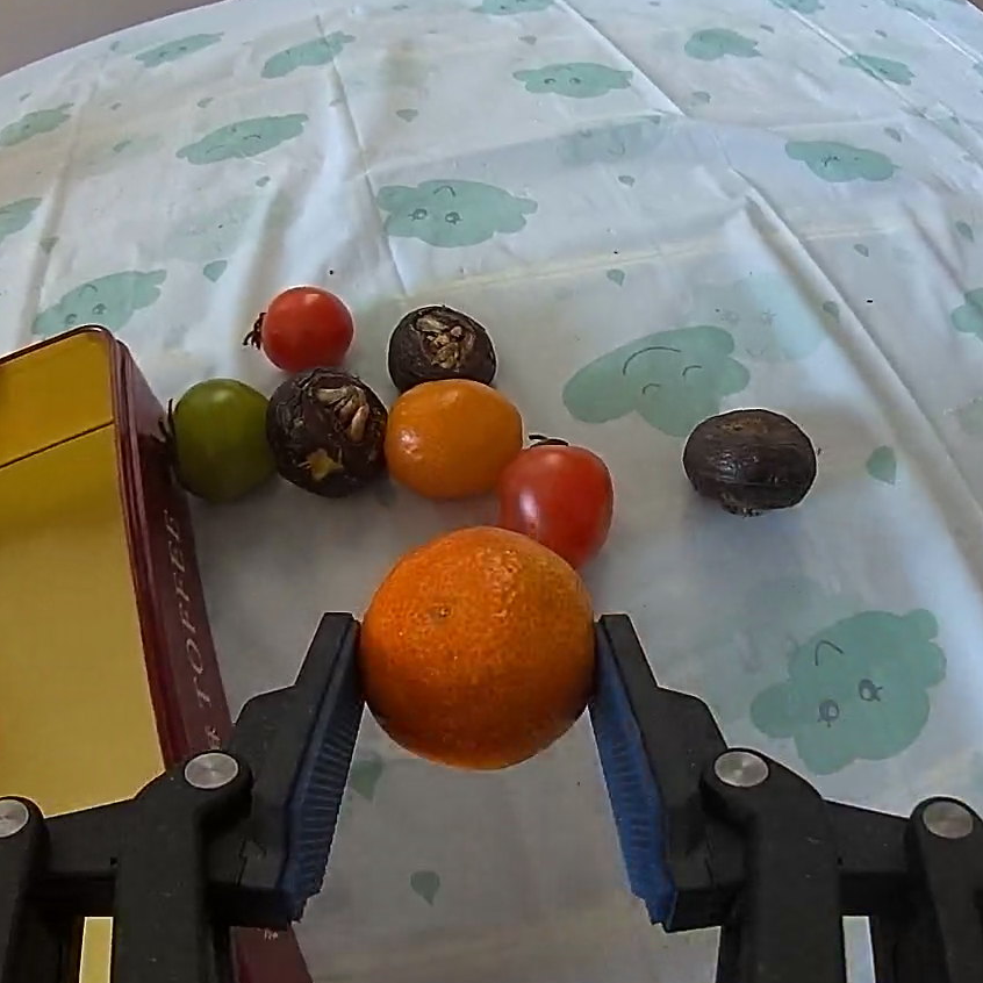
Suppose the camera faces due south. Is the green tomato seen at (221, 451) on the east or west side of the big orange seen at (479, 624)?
east
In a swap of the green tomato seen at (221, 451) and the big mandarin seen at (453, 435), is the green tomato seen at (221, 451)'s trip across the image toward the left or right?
right
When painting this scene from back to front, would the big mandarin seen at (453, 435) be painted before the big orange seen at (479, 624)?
yes
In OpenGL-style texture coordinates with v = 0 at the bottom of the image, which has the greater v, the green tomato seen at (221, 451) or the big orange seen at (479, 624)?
the green tomato
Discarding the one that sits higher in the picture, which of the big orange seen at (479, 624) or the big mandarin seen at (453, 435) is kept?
the big orange
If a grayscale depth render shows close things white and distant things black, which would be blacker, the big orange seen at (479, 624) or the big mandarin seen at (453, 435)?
the big mandarin
